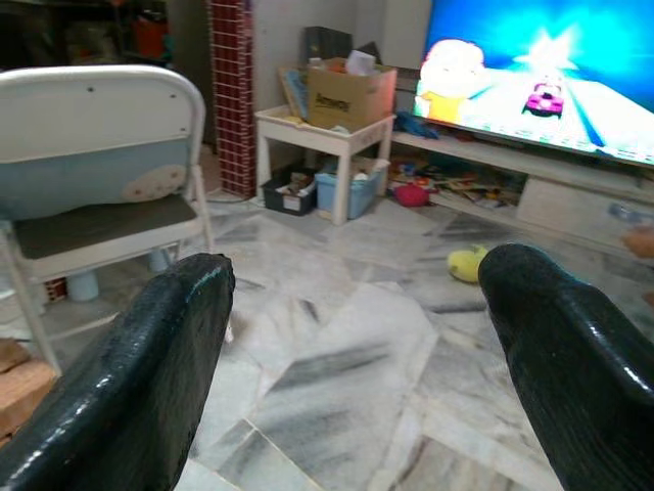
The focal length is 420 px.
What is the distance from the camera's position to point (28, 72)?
0.655m

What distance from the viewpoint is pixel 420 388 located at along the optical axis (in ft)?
3.566

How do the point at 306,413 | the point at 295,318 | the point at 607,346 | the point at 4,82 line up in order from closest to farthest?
1. the point at 607,346
2. the point at 4,82
3. the point at 306,413
4. the point at 295,318

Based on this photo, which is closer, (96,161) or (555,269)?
(555,269)

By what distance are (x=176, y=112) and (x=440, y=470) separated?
0.959 m

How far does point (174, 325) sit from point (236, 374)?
1.100m

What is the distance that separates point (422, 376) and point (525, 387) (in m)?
1.113

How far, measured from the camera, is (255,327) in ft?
4.077

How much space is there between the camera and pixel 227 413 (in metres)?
0.989

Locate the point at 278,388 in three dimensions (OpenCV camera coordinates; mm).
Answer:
(-127, 379, 1060)

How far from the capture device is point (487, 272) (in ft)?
0.318

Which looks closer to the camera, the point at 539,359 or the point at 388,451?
the point at 539,359

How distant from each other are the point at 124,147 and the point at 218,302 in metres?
0.901

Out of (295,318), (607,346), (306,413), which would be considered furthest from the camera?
(295,318)

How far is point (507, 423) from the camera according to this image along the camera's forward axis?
101.1 cm

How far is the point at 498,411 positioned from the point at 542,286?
44.19 inches

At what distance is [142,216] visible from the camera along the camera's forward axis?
0.972 meters

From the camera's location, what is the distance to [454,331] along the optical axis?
1.277 m

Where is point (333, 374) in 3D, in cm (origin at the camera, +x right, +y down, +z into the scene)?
(1.5, 36.0, 110.9)

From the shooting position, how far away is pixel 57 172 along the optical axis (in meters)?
0.838

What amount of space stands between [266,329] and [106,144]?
66.8 cm

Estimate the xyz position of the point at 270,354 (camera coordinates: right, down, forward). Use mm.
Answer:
(-161, 318, 1155)

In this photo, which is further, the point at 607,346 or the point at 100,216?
the point at 100,216
